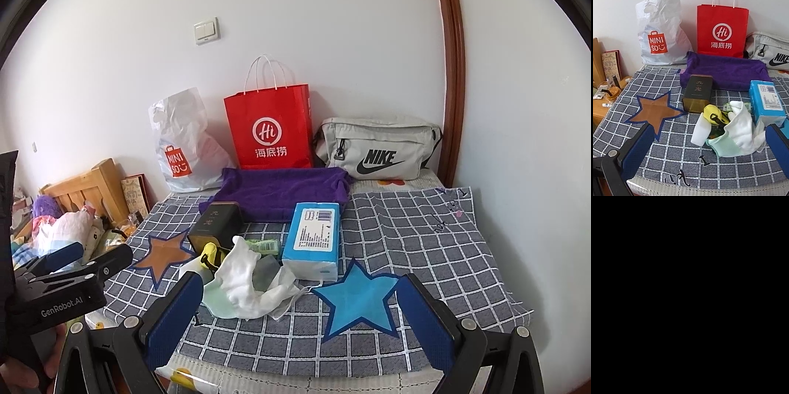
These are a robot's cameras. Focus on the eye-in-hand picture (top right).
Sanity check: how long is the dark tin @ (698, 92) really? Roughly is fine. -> Approximately 128 mm
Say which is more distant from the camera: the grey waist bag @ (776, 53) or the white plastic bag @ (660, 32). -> The grey waist bag
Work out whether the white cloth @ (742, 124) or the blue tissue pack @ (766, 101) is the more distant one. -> The blue tissue pack
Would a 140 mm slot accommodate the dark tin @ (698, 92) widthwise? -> Yes
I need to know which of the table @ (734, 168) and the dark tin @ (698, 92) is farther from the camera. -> The dark tin
